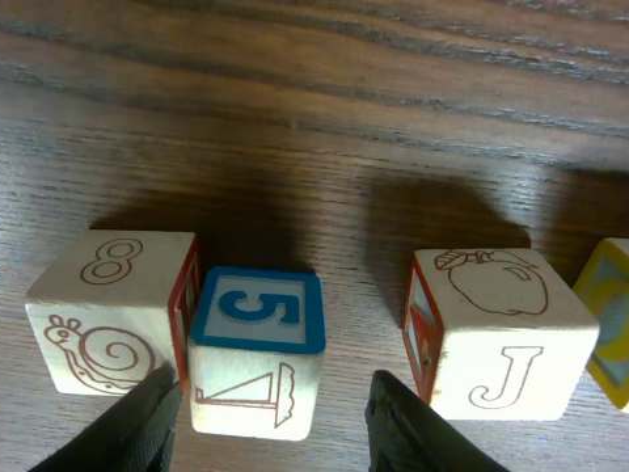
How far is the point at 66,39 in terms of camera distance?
0.083 m

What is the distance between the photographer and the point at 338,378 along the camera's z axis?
5.41 inches

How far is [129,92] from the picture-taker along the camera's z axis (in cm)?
9.0

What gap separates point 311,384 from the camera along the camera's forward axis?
9.5 centimetres

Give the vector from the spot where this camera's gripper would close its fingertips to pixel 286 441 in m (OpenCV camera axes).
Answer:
(0.000, 0.040, 0.060)

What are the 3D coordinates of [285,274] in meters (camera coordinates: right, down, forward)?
(-0.008, 0.010, 0.113)

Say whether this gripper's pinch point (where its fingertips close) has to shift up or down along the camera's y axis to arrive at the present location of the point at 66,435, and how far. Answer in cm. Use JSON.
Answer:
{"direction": "down", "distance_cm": 4.1}

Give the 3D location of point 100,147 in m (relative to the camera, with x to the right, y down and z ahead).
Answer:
(-0.051, -0.021, 0.095)

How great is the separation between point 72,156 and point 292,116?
5.4 centimetres

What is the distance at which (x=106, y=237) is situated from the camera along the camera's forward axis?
0.101 m

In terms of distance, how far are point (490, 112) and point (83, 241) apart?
0.098 meters

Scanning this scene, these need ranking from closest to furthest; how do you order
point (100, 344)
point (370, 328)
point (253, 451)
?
1. point (100, 344)
2. point (370, 328)
3. point (253, 451)

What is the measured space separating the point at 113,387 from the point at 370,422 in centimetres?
5.9

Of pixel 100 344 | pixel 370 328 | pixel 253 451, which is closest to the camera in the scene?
pixel 100 344

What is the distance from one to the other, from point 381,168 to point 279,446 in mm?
111

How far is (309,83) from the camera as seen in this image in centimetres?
9.1

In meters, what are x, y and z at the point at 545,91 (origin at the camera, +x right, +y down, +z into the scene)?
(0.048, -0.030, 0.094)

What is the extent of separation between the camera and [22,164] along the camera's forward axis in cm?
9.7

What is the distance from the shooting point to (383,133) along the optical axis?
9.7cm

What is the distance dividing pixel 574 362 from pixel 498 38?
2.66 inches

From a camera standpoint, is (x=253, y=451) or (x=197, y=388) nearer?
(x=197, y=388)

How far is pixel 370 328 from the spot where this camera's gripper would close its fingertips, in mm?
42

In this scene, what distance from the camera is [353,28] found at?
8.6cm

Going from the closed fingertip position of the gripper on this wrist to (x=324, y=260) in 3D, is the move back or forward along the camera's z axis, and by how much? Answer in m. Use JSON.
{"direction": "forward", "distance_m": 0.020}

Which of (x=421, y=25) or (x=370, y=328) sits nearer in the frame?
(x=421, y=25)

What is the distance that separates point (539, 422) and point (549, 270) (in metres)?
0.075
